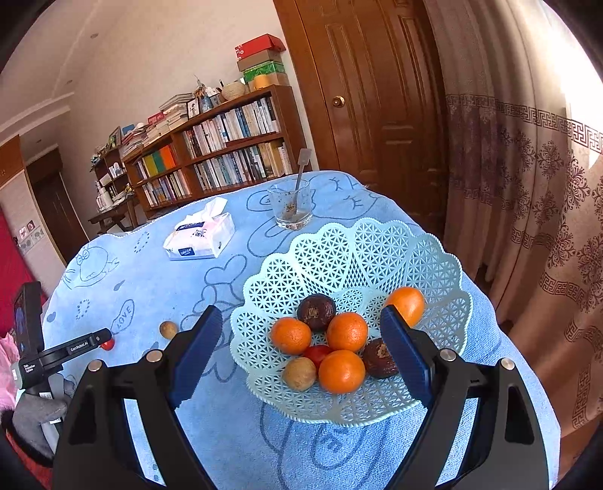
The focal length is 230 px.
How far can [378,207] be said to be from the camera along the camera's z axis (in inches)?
14.22

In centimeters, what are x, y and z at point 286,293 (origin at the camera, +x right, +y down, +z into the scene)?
(-1.5, 5.2, 26.2)

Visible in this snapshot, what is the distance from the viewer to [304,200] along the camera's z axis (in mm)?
392

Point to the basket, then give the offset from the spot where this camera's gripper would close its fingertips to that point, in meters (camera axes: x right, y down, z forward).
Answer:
(339, 245), offset (0.047, -0.038, 0.144)

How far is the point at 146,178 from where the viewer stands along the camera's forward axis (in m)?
1.714

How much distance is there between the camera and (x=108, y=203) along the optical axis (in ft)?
6.314

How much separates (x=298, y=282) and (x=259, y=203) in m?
0.307

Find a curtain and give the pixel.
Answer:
(528,189)

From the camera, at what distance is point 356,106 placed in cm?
109.4

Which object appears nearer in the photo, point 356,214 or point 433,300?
point 433,300

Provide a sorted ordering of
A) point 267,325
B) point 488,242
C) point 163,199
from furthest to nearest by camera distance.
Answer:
point 163,199, point 488,242, point 267,325

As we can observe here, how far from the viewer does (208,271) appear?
1.177ft

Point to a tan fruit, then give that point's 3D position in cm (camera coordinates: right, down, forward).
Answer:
(300, 373), at (0.1, 9.8, 16.1)

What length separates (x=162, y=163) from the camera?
1.567 metres

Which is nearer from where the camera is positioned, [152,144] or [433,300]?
[433,300]

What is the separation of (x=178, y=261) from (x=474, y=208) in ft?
3.584

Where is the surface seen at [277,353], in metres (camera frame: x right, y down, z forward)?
(-0.020, 0.101, 0.205)

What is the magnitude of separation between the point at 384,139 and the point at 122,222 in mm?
3240

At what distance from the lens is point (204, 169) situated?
1.450m

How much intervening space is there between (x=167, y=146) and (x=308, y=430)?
189.5 cm

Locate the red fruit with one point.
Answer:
[108, 344]
